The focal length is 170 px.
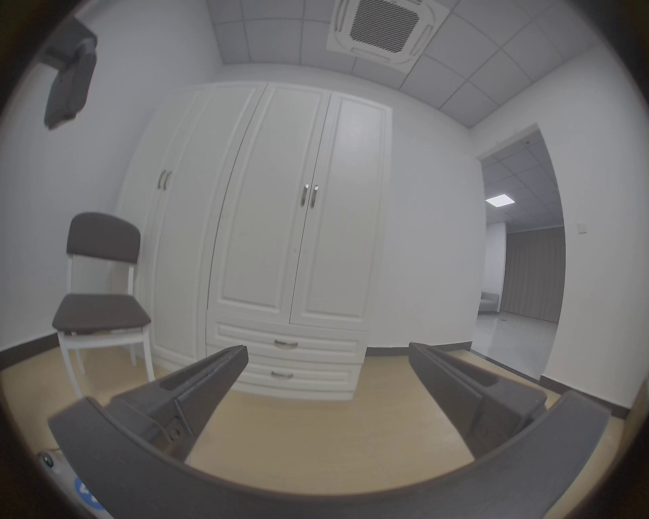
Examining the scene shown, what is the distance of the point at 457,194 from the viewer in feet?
5.146

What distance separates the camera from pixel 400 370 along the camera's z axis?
1187mm

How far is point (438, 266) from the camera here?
4.954 ft

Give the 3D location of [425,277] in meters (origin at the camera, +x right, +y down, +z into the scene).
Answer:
(0.934, 0.162, 1.483)

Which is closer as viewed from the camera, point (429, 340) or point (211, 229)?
point (211, 229)

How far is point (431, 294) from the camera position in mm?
1496

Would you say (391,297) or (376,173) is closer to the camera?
(376,173)

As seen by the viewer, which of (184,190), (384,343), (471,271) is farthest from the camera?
(471,271)

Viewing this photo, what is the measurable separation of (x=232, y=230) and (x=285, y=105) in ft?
2.491

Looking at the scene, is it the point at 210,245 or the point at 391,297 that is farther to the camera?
the point at 391,297

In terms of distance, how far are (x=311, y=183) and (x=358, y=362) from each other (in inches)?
36.16

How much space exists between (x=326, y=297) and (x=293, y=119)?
3.119 ft

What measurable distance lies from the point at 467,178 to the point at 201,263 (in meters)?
2.636

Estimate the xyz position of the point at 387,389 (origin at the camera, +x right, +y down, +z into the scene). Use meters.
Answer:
(0.414, 0.840, 0.946)

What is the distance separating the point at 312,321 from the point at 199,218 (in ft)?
2.389

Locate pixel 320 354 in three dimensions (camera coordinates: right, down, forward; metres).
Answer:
(-0.018, 0.458, 0.787)

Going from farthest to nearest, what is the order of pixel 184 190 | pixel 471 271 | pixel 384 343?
1. pixel 471 271
2. pixel 384 343
3. pixel 184 190

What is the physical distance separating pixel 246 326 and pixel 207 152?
89.9cm

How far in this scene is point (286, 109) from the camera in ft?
2.546

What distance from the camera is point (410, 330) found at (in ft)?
4.798

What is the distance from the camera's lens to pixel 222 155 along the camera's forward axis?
72.9cm

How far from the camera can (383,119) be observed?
33.69 inches

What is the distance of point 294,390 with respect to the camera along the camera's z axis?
2.550 ft
